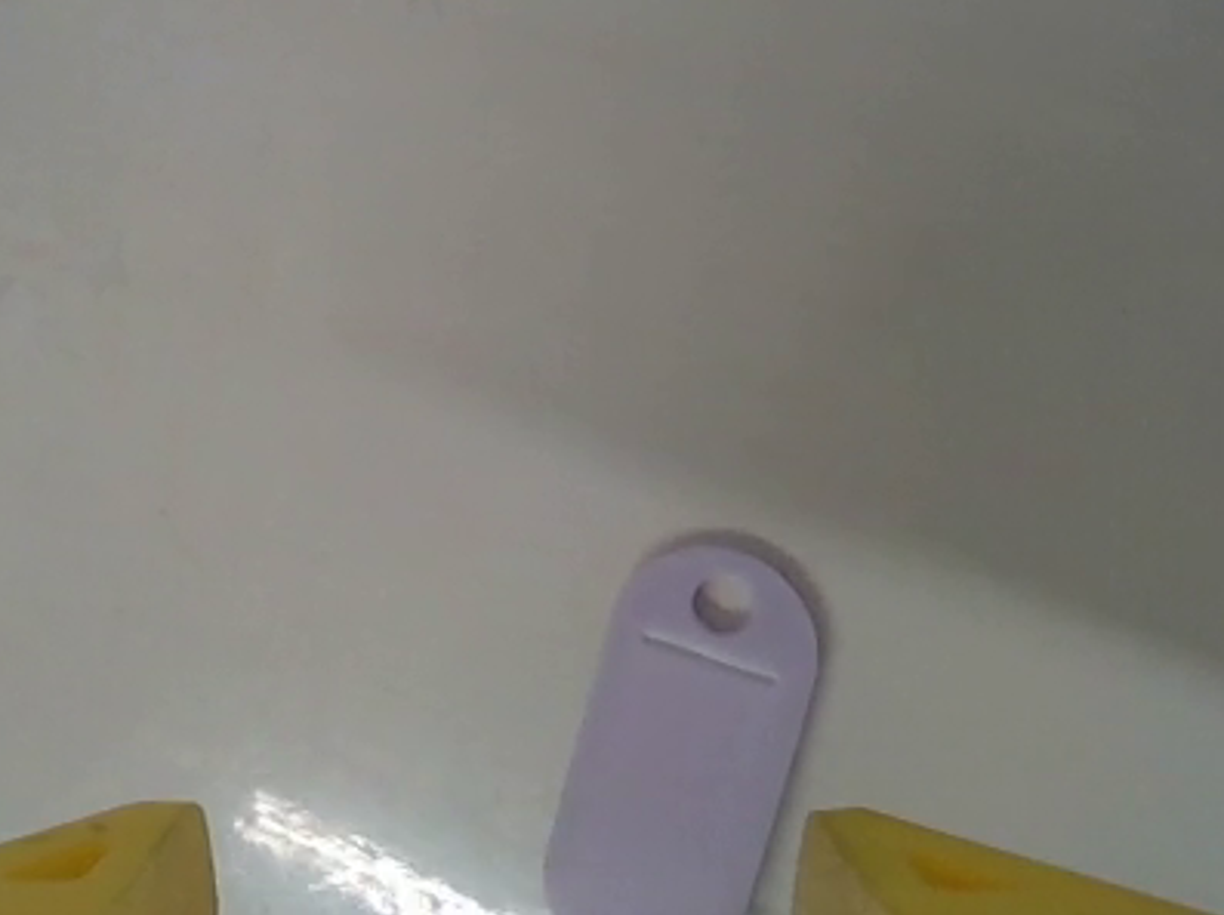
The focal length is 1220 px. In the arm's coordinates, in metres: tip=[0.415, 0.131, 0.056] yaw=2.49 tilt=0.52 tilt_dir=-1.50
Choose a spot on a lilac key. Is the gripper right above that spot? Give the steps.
Lilac key: at (689, 753)
Spot straight below the gripper: (635, 706)
Gap right in the image ~ 0.006 m
Gap up in the image ~ -0.004 m
Image right, in the arm's axes = (cos(yaw), sin(yaw)) = (cos(2.49), sin(2.49)) = (-0.795, 0.606)
Image up, in the arm's axes = (-sin(yaw), cos(yaw)) = (-0.606, -0.795)
Move = gap right * image right + gap up * image up = 0.006 * (-0.795, 0.606) + (-0.004) * (-0.606, -0.795) = (-0.002, 0.007) m
Goal = tip + move = (0.415, 0.131) + (-0.002, 0.007) = (0.413, 0.138) m
Length of the move = sqrt((-0.002)**2 + 0.007**2) = 0.007 m
Lined up (within 0.02 m)? 0.007 < 0.02, so yes
